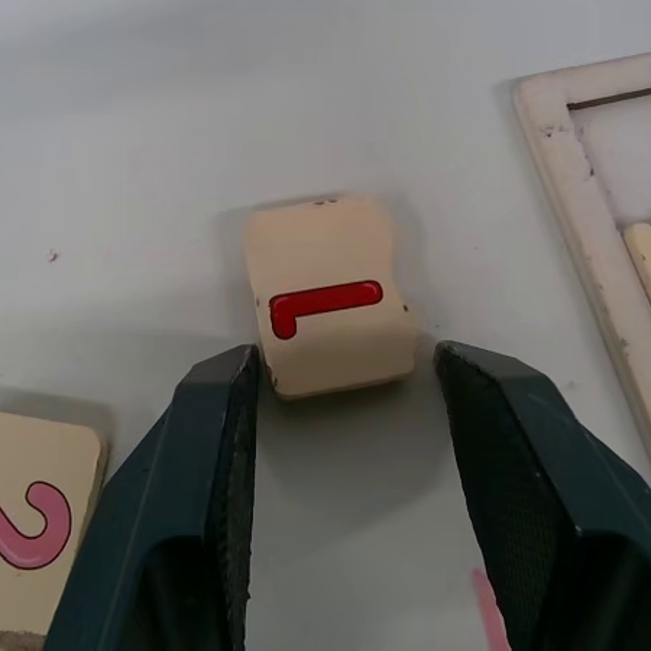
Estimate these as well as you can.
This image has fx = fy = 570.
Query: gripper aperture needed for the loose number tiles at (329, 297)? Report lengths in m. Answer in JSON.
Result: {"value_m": 0.025}
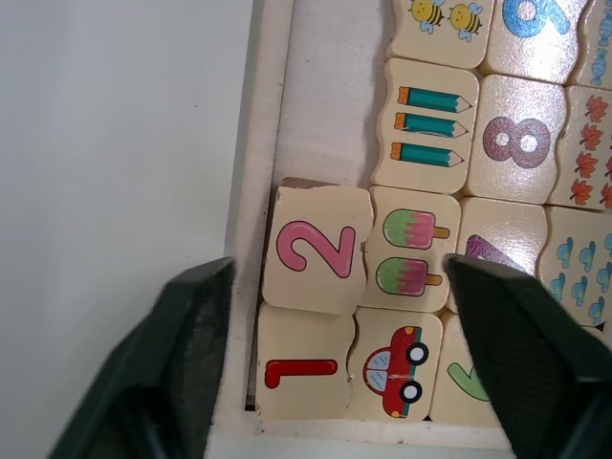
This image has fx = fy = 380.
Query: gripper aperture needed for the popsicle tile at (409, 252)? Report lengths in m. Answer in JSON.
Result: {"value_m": 0.024}
